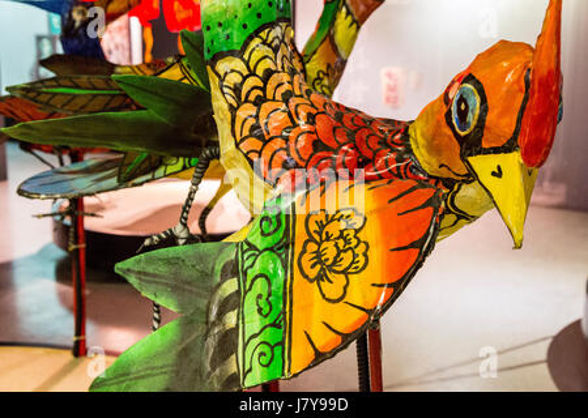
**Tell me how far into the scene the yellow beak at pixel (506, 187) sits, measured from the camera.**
Approximately 117.8 cm.

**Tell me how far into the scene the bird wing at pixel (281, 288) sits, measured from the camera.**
Approximately 119.9 cm.

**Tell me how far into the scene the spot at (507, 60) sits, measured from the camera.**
Approximately 116.5 cm.

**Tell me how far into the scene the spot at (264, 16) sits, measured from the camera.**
Approximately 144.9 cm.

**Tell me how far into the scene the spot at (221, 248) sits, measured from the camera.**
Approximately 128.3 cm.

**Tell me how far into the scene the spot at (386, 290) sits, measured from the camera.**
Approximately 115.0 cm.

